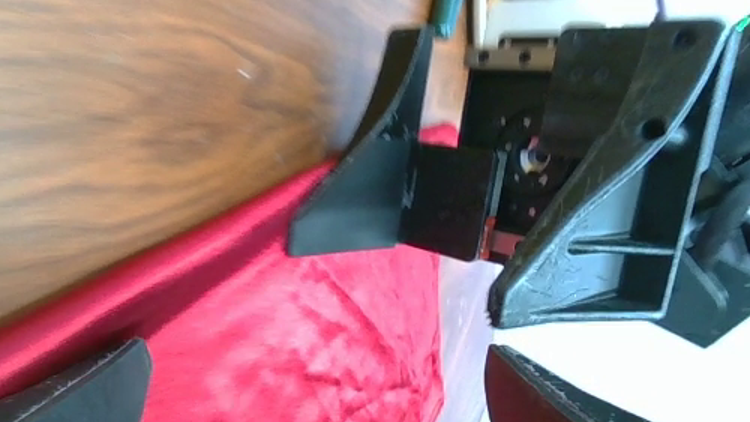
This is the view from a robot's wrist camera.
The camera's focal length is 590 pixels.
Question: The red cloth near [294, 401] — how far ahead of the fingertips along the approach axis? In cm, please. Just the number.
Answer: 3.6

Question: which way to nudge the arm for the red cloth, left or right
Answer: left

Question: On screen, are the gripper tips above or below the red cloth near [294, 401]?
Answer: above

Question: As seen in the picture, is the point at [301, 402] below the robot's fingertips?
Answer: yes

